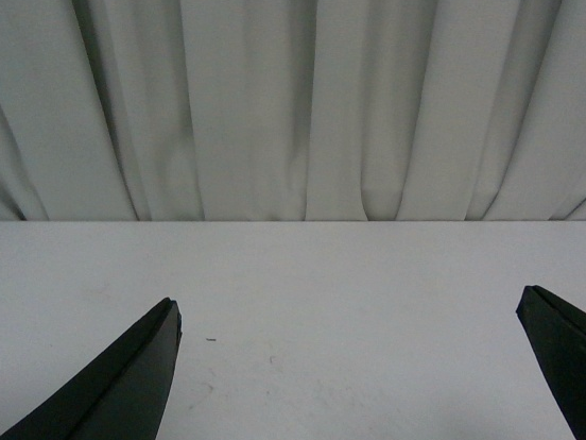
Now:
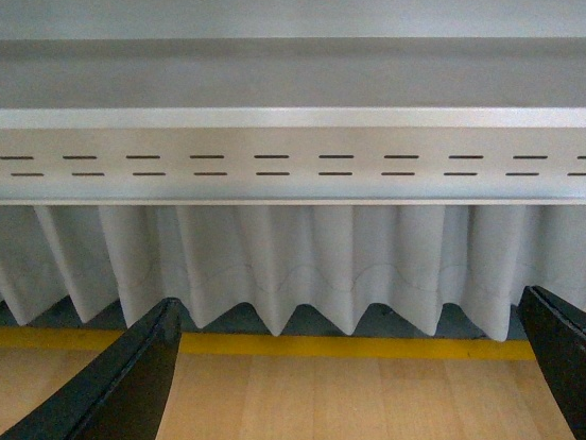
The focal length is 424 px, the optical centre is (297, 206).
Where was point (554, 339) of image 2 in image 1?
on the gripper
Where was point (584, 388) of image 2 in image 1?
on the gripper
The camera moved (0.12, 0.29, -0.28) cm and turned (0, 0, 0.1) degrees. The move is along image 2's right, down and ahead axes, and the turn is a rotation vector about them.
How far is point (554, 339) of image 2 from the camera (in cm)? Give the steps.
Same point in image 1: it moves with the camera, so can't triangulate
Depth by eye ≈ 8.6 cm
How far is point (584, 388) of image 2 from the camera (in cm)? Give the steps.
Same point in image 1: it moves with the camera, so can't triangulate
Depth by eye ≈ 7.8 cm
